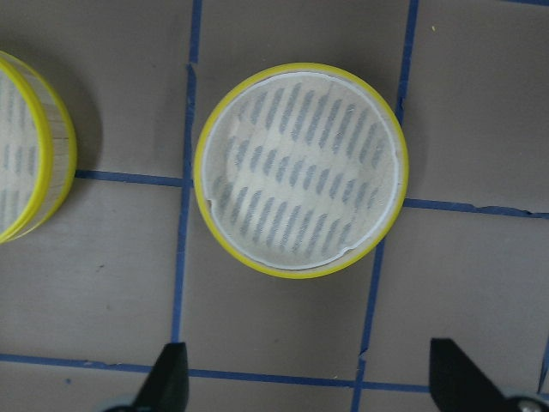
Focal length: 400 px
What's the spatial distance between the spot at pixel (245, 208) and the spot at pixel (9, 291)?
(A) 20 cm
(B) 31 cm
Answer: B
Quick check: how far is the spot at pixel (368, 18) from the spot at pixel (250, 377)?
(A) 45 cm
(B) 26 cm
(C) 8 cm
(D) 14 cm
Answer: A
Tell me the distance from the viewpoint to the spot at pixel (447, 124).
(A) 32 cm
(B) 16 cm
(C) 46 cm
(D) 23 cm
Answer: C
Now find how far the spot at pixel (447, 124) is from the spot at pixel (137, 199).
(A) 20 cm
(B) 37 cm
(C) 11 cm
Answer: B
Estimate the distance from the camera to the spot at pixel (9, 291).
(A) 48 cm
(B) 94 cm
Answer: A
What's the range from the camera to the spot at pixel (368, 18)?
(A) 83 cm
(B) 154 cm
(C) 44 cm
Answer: C
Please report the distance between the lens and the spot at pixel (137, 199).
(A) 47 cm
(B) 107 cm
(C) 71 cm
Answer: A
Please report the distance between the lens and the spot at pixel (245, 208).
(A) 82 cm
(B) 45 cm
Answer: B
